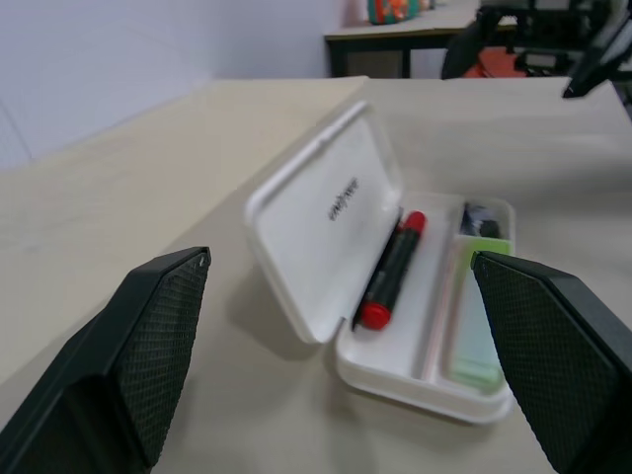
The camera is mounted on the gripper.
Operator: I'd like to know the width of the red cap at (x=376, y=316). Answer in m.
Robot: Approx. 0.016 meters.
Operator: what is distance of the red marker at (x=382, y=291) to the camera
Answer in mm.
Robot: Approx. 224 millimeters.
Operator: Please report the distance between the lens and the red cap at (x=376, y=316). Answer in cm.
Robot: Approx. 21.4 centimeters.
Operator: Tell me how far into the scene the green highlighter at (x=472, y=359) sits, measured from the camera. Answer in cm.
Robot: Approx. 19.0 centimeters.
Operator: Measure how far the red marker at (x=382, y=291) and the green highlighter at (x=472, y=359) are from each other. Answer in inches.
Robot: Approx. 2.3 inches.
